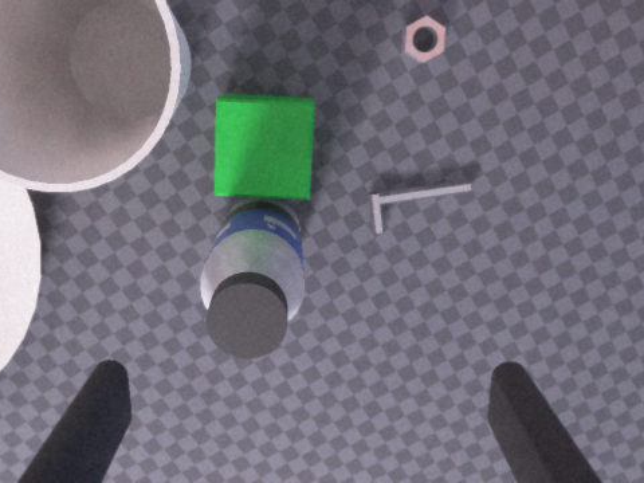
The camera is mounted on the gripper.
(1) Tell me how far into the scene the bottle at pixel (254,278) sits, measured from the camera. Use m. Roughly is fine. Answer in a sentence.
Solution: In this image, the depth of the bottle at pixel (254,278) is roughly 0.23 m.
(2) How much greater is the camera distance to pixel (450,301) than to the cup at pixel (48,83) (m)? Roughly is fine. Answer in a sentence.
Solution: With the cup at pixel (48,83) set to zero depth, pixel (450,301) sits at 0.07 m.
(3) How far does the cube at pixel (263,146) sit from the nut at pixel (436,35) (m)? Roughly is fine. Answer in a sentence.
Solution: The direct distance between the nut at pixel (436,35) and the cube at pixel (263,146) works out to 0.11 m.
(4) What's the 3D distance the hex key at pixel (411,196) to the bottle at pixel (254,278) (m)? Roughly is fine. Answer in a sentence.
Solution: A straight line from the hex key at pixel (411,196) to the bottle at pixel (254,278) would be 0.13 m long.
